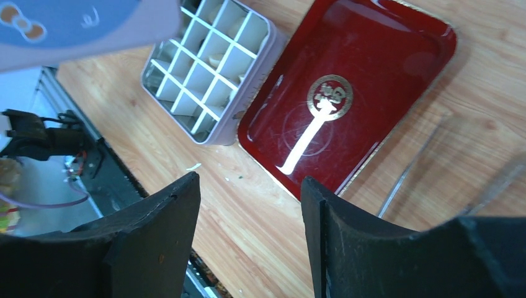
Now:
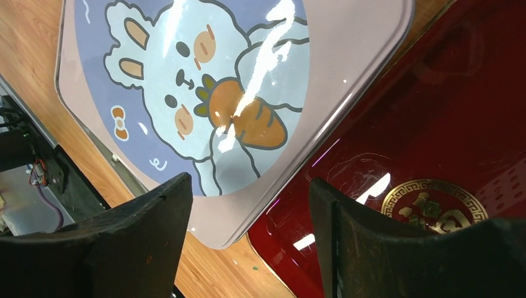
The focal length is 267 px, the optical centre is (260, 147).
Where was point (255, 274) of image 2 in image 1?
[240, 182]
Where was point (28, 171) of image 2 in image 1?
[64, 170]
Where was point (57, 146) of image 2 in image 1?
[101, 139]
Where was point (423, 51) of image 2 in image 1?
[312, 22]
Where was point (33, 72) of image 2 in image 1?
[100, 87]
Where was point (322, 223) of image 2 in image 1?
on the gripper
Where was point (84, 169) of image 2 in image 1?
[119, 150]
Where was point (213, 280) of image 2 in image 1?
[209, 205]
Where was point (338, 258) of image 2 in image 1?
on the gripper
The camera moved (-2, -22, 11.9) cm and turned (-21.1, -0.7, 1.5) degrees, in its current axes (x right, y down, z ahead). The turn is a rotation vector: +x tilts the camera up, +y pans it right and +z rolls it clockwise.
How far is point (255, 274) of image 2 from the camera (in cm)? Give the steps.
Same point in image 1: (240, 182)
Lens distortion: small
Without the rotation = (240, 182) rotated by (21.1, 0.7, -1.5) degrees = (243, 83)
Shift in y = 83 - 274 = -191 px
Pixels from centre = 83 - 147 = -64 px
Depth = (focal length · move down - pixels from centre · move ahead) / shift = (267 · (-22) - (-64) · 11.9) / (-191) = (-5874 - (-761.6)) / (-191) = -5112.4 / (-191) = 26.8 cm
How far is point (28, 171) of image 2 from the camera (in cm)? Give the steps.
Same point in image 1: (64, 170)
Lens distortion: small
Without the rotation = (64, 170) rotated by (21.1, 0.7, -1.5) degrees = (62, 75)
Shift in y = 75 - 171 = -96 px
Pixels from centre = 75 - 147 = -72 px
Depth = (focal length · move down - pixels from centre · move ahead) / shift = (267 · (-22) - (-72) · 11.9) / (-96) = (-5874 - (-856.8)) / (-96) = -5017.2 / (-96) = 52.3 cm
